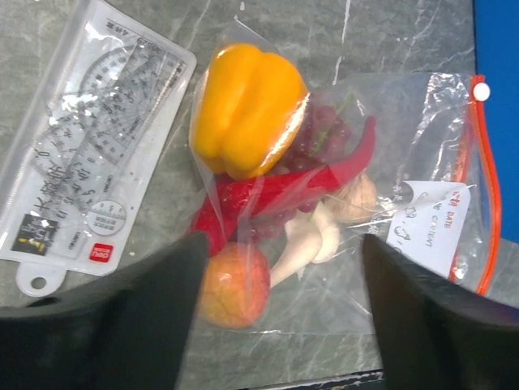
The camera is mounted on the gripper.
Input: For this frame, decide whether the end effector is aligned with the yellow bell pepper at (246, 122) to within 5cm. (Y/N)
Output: Y.
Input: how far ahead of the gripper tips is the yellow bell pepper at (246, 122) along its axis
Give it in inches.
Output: About 3.4in.
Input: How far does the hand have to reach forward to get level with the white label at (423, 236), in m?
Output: About 0.066m.
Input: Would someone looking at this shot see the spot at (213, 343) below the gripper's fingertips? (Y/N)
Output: Y.
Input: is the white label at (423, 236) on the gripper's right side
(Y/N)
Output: Y.
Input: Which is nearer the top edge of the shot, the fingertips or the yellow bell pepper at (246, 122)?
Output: The yellow bell pepper at (246, 122).
